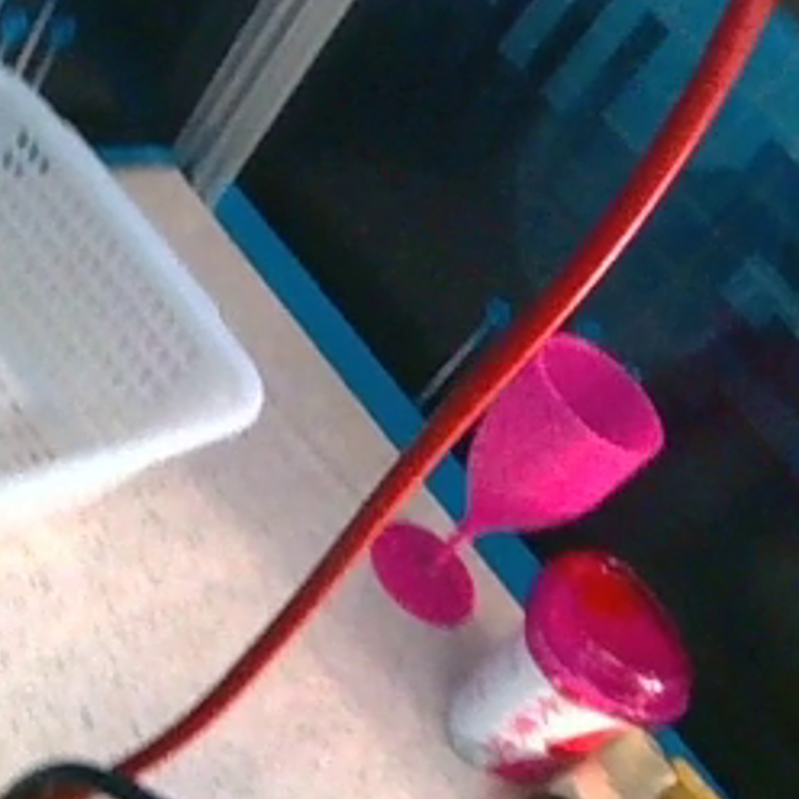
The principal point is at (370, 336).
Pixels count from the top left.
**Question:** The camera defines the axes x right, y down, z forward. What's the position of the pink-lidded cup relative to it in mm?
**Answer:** (108, 155, 596)

